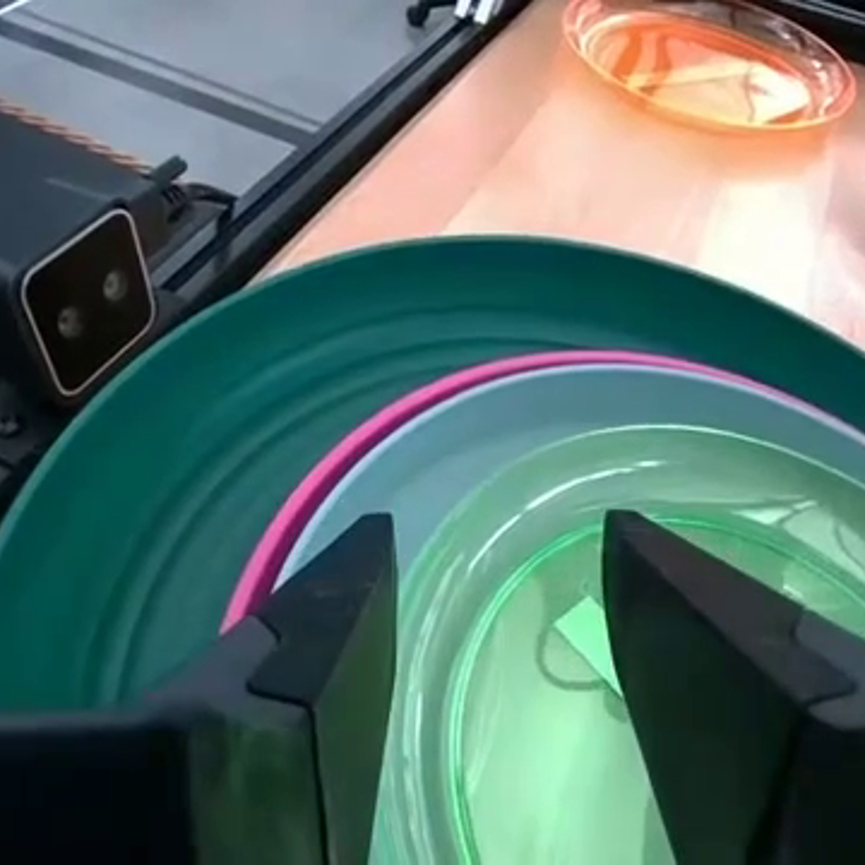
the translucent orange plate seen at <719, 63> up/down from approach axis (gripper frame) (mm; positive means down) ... -97
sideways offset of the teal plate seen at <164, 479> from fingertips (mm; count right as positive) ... -71
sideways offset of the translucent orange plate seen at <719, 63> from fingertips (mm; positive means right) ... 151
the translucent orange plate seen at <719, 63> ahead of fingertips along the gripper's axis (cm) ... 37.4
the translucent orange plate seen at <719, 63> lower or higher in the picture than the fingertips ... higher
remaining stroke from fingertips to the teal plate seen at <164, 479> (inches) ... 2.7
